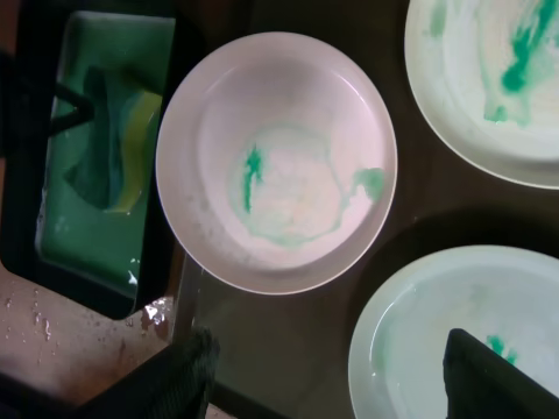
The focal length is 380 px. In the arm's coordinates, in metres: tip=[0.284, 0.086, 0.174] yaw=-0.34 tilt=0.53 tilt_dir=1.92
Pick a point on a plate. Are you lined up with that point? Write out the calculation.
Plate: pixel (552, 319)
Going straight down, the gripper lands at: (418, 253)
Gap right in the picture: about 0.081 m
Gap up in the picture: about -0.034 m
Picture right, in the arm's axes = (cos(yaw), sin(yaw)) = (cos(-0.34), sin(-0.34)) = (0.943, -0.333)
Picture up, in the arm's axes = (-sin(yaw), cos(yaw)) = (0.333, 0.943)
Move = gap right * picture right + gap up * picture up = 0.081 * (0.943, -0.333) + (-0.034) * (0.333, 0.943) = (0.065, -0.059) m
Goal = tip + move = (0.284, 0.086) + (0.065, -0.059) = (0.349, 0.027) m
Distance to move = sqrt(0.065^2 + (-0.059)^2) = 0.088 m
Lined up (within 0.02 m)? 0.088 >= 0.02, so no
